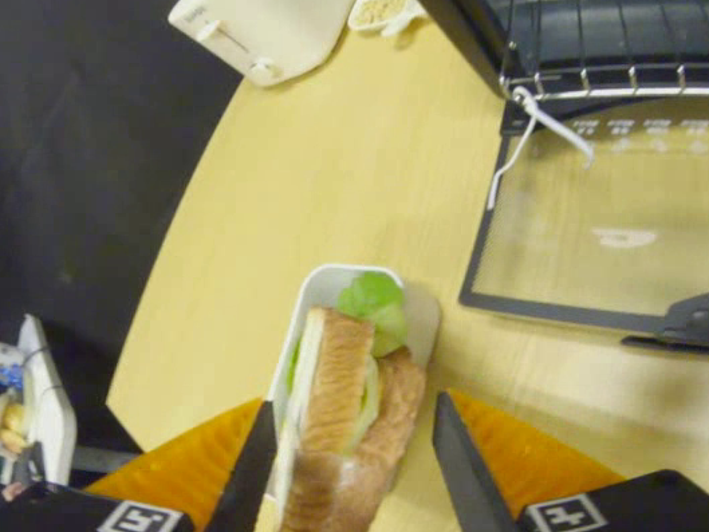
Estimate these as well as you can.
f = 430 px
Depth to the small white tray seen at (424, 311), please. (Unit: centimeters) 22.7 centimeters
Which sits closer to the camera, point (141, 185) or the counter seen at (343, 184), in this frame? The counter seen at (343, 184)
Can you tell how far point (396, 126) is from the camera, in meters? 0.313 meters
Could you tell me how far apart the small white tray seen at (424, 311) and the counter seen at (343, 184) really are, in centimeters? 14.8 centimeters
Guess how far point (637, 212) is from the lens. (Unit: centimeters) 18.1 centimeters
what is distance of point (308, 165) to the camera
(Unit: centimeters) 36.6 centimeters
